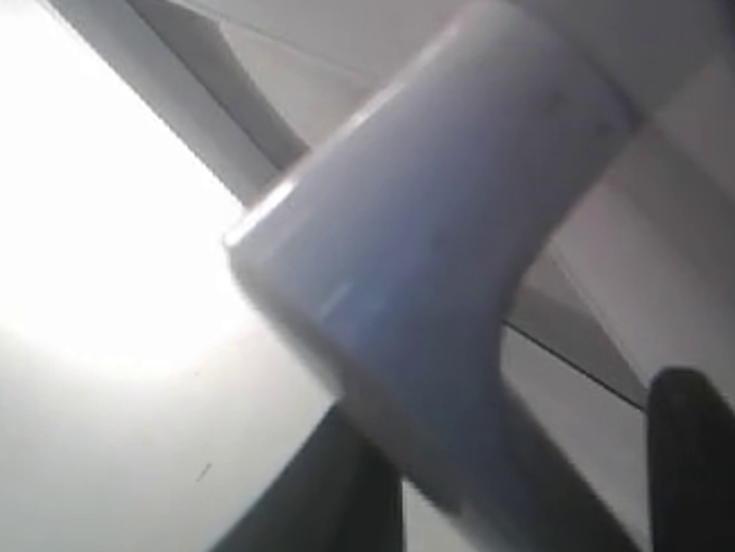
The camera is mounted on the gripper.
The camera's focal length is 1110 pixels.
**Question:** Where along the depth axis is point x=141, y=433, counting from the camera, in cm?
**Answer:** Roughly 44.8 centimetres.

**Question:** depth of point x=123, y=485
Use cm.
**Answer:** Roughly 43.1 centimetres.

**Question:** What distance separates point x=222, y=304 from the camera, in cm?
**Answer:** Roughly 47.8 centimetres.

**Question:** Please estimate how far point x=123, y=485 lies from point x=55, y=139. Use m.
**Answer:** Roughly 0.311 metres.

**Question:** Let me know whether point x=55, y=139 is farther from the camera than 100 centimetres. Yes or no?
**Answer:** No.

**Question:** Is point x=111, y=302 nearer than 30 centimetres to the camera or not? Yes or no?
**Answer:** No.

